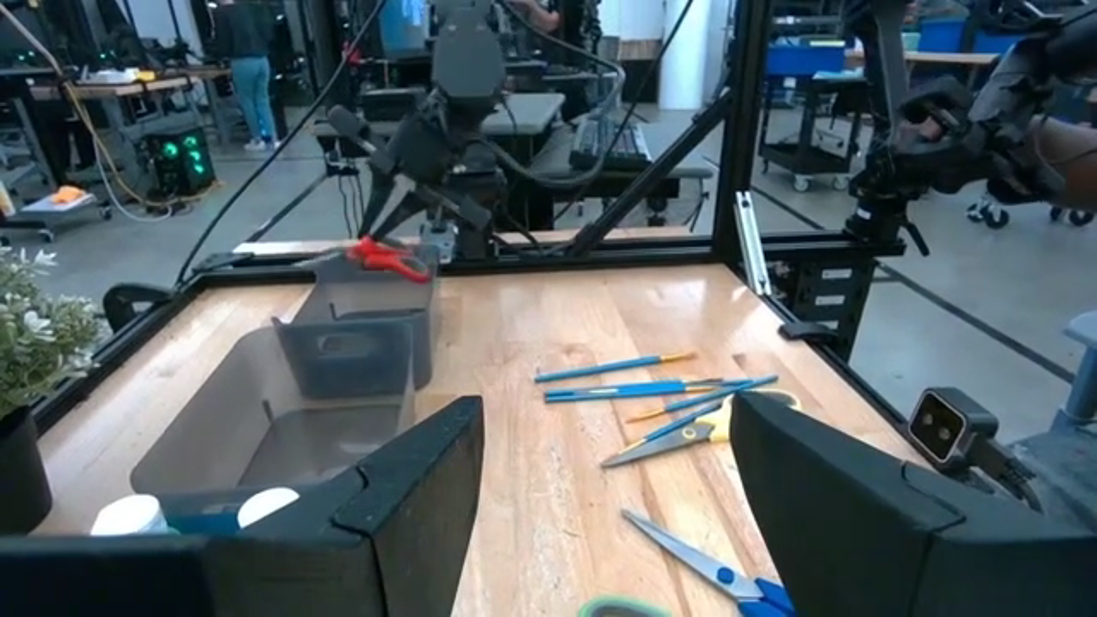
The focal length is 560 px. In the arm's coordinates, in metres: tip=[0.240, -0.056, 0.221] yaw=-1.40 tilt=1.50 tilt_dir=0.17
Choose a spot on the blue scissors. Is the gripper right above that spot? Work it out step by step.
Blue scissors: at (767, 592)
Spot straight below the gripper: below the picture
Gap right in the picture ≈ 0.115 m
Gap up in the picture ≈ 0.136 m
Picture right, in the arm's axes = (cos(yaw), sin(yaw)) = (cos(-1.40), sin(-1.40)) = (0.170, -0.985)
Picture up, in the arm's axes = (-sin(yaw), cos(yaw)) = (0.985, 0.170)
Move = gap right * picture right + gap up * picture up = 0.115 * (0.170, -0.985) + 0.136 * (0.985, 0.170) = (0.154, -0.090) m
Target = tip + move = (0.240, -0.056) + (0.154, -0.090) = (0.394, -0.146) m
Length of the move = sqrt(0.154^2 + (-0.090)^2) = 0.178 m
Lined up (within 0.02 m)? 0.178 >= 0.02, so no
